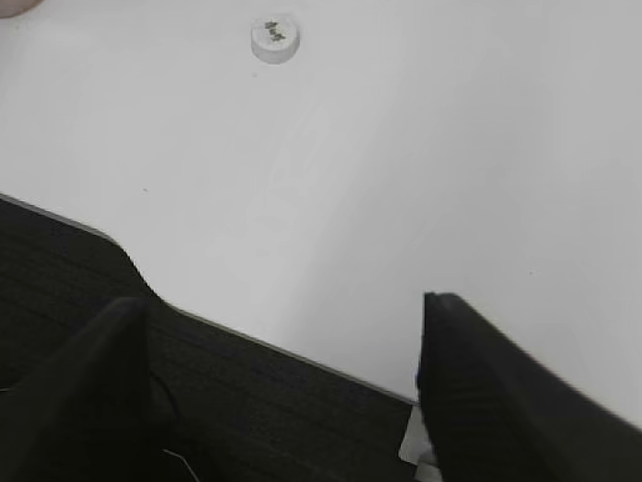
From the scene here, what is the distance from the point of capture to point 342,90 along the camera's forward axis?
0.366 m

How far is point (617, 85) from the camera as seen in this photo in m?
0.369

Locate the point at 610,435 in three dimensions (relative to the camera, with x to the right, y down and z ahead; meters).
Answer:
(0.034, 0.023, 0.076)

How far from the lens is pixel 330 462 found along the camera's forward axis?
1029 mm

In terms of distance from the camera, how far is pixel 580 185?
35.0 cm

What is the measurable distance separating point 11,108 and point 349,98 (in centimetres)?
20.2

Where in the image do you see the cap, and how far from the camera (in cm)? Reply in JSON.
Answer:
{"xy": [275, 36], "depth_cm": 36.7}

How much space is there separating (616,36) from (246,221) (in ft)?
0.825

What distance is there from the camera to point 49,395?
0.083m

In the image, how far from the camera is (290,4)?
1.259 feet

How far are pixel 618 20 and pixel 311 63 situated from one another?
0.191 meters

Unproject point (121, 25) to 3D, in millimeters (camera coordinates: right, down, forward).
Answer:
(-125, -136, 377)

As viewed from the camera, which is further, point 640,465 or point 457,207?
point 457,207

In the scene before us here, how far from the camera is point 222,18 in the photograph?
0.380 meters

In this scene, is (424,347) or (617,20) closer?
(424,347)

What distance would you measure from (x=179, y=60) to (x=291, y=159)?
0.097m

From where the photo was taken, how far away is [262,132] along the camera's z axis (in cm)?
35.7
